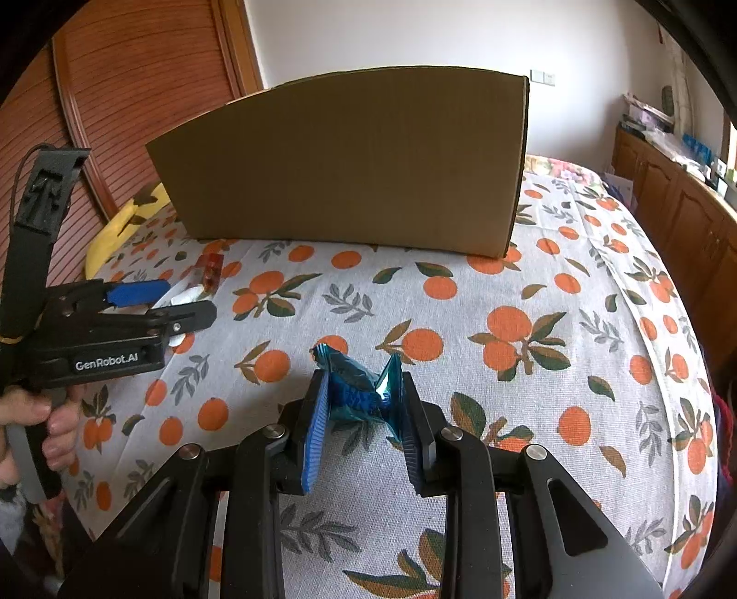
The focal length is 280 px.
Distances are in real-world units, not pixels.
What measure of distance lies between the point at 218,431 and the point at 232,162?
18.0cm

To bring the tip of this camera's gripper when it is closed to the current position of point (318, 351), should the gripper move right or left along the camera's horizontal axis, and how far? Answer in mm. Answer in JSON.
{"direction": "left", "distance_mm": 21}

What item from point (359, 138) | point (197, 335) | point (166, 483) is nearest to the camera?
point (166, 483)

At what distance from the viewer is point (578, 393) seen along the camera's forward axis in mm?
107

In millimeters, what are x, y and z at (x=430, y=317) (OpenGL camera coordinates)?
(39, -7, -155)

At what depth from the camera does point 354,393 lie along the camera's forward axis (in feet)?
0.354

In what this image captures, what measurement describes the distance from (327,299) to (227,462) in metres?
0.120

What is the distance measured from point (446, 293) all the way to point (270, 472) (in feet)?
0.448

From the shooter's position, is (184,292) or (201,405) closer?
(201,405)

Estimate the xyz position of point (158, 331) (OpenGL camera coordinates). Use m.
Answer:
(-0.105, -0.014, -0.119)

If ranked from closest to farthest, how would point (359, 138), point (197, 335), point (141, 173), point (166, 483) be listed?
1. point (166, 483)
2. point (359, 138)
3. point (197, 335)
4. point (141, 173)

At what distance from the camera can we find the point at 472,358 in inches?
5.24

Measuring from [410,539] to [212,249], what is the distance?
0.271 meters

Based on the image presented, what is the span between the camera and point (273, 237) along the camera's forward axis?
0.229 metres

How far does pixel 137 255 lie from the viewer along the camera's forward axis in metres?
0.279

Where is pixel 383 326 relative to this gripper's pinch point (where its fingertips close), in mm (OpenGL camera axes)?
(11, 24, -26)

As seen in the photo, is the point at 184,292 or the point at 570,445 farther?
the point at 184,292

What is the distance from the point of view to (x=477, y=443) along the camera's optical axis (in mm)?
72

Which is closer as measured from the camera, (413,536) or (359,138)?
(413,536)

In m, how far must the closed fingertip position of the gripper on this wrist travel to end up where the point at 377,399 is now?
0.026

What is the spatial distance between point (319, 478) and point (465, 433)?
0.066 meters

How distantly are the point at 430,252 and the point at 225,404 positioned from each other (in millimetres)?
162

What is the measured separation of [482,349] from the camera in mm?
136

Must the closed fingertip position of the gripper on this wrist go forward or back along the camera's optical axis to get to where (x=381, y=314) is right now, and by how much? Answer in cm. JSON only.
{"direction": "forward", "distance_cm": 3.2}

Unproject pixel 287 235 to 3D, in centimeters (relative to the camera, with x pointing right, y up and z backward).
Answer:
(-6.0, 5.7, -22.1)

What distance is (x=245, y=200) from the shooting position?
203 millimetres

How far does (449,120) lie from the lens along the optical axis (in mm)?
120
